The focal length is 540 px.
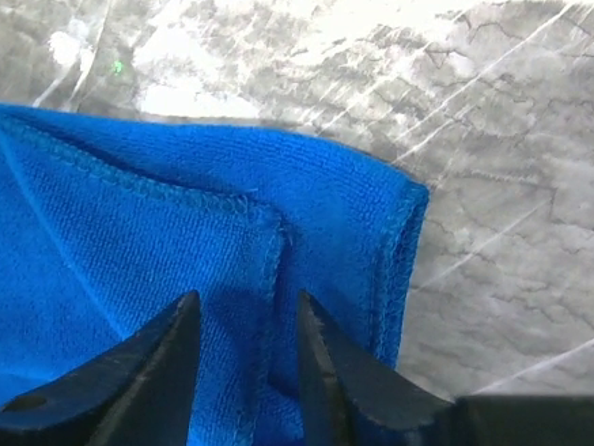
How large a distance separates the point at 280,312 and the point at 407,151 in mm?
58

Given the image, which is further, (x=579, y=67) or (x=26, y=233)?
(x=26, y=233)

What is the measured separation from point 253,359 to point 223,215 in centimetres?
4.4

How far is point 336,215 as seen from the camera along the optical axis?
0.143m

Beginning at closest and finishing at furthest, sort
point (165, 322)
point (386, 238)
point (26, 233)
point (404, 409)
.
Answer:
point (404, 409) → point (165, 322) → point (386, 238) → point (26, 233)

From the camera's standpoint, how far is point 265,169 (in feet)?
0.476

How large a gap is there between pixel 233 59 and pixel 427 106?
0.054 meters

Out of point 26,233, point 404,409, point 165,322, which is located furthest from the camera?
point 26,233

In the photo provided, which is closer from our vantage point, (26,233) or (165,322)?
(165,322)

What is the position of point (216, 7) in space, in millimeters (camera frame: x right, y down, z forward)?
(-22, -58, 145)

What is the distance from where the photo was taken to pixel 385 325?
0.145 m

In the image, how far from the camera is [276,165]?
144mm

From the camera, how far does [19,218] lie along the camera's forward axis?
163 mm

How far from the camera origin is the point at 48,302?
0.171 meters

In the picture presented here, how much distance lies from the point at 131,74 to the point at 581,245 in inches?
5.29

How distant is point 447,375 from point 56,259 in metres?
0.129

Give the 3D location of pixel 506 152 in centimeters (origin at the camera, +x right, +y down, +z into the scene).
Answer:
(5.4, -1.8, 14.2)

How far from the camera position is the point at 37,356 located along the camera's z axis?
0.575ft

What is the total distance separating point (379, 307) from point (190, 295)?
0.050 meters

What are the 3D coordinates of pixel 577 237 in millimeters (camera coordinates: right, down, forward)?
(74, 4, 145)

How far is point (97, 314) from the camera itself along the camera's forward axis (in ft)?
0.556

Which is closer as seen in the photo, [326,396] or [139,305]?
[326,396]

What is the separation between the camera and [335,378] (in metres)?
0.087
